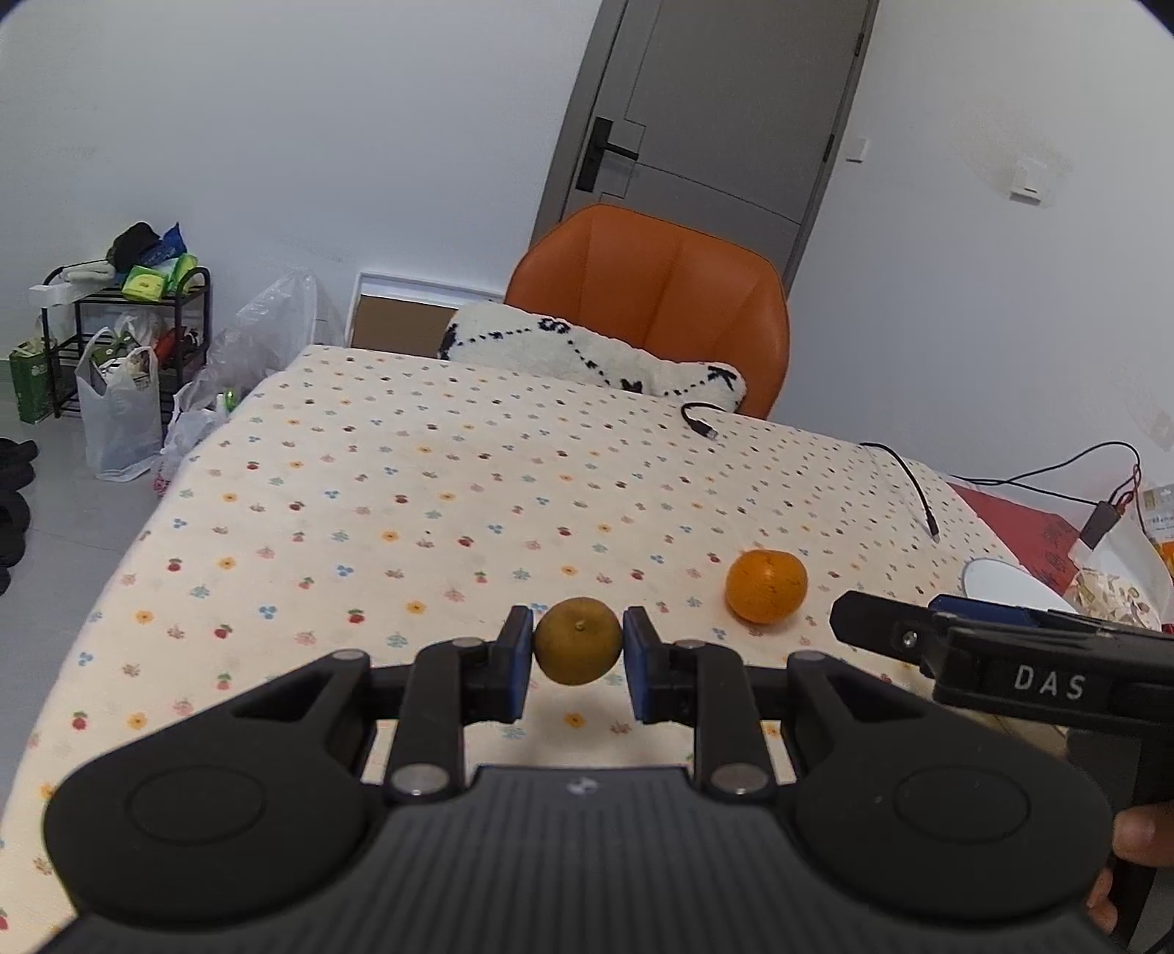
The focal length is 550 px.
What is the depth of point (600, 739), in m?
0.19
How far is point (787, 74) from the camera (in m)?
1.28
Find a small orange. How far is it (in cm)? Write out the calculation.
Position in the image: (764, 581)
Edge pixels: (761, 625), (770, 550)
Apparent size = √((770 - 761)² + (625 - 550)²) = 76 px
Real size ≈ 3.8 cm
Distance from the camera = focal length × real size / apparent size = 550 × 3.8 / 76 = 27.5 cm
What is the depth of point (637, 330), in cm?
91.9
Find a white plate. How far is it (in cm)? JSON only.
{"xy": [992, 581], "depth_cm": 32.3}
